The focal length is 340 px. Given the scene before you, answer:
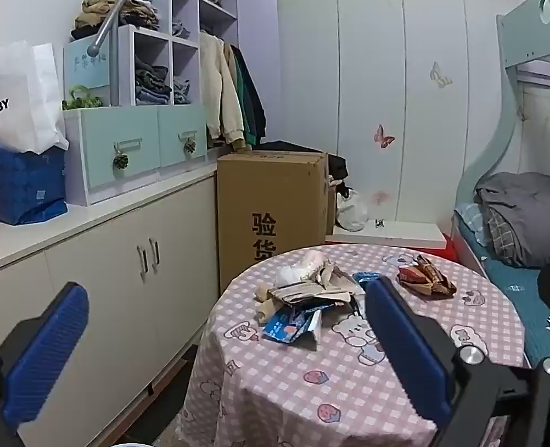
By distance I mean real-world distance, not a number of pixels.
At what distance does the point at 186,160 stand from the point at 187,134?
112 mm

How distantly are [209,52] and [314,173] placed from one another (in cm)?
77.8

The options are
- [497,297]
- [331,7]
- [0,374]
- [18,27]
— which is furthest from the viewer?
[331,7]

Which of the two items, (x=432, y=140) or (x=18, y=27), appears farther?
(x=432, y=140)

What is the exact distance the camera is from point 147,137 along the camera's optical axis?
3.677 ft

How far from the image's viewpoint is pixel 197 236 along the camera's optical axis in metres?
1.371

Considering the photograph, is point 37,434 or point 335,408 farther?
point 37,434

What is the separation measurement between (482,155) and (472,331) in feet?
5.342

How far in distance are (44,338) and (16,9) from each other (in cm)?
133.6

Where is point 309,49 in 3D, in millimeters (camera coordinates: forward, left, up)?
(1811, -231, 1016)

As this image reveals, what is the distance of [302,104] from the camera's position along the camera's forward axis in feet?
6.314

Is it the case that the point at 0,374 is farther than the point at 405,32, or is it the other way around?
the point at 405,32

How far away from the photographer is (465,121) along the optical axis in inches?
66.92

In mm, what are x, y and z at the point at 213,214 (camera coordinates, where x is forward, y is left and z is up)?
(1489, 274, 39)

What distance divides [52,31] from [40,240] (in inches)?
35.62

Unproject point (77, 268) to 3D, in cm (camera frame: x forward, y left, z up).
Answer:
(75.2, 49.8, -12.8)

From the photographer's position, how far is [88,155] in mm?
868

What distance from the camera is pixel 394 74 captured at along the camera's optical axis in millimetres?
1736

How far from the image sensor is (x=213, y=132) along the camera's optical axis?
5.004ft

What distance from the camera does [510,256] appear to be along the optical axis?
4.008ft

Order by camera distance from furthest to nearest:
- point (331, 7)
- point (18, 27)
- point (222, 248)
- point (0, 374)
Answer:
point (331, 7) → point (222, 248) → point (18, 27) → point (0, 374)

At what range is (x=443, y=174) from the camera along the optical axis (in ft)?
6.030

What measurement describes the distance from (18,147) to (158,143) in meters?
0.569
